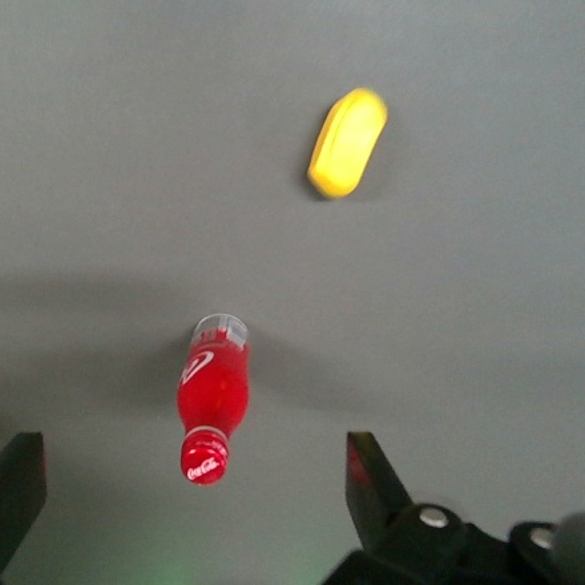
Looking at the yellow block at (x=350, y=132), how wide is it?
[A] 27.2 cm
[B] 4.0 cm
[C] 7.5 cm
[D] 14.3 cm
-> [B]
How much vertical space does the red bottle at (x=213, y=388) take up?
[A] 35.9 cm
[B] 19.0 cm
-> [B]
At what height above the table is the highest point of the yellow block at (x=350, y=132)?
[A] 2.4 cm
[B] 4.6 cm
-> [B]
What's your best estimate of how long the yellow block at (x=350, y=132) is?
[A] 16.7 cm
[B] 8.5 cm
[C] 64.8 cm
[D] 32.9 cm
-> [B]
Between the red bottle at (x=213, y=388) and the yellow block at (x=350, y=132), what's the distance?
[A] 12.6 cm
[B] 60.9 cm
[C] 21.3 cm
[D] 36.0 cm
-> [C]
